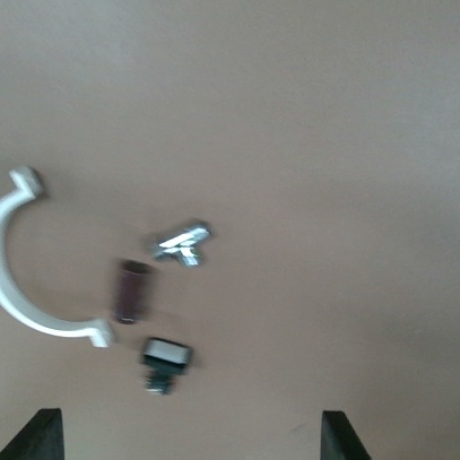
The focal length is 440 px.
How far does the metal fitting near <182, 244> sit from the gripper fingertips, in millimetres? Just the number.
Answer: 281
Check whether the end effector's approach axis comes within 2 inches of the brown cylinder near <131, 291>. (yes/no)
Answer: no
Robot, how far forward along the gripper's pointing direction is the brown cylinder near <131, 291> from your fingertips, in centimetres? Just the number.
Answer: 28.5
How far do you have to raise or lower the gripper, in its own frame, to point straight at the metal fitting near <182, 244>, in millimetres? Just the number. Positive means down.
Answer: -63
